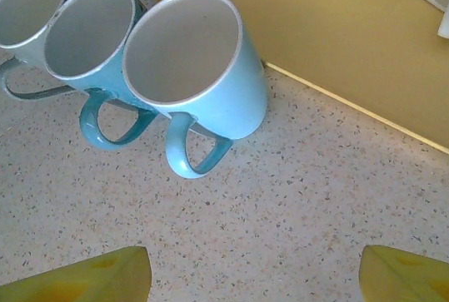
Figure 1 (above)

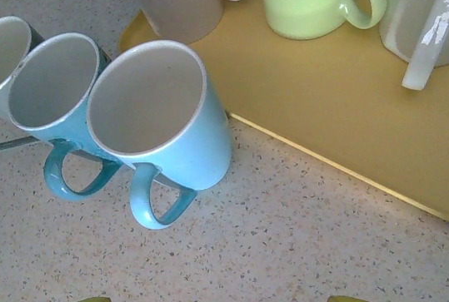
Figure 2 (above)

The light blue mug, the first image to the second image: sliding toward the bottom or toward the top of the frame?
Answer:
Toward the bottom
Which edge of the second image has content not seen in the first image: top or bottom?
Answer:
Top
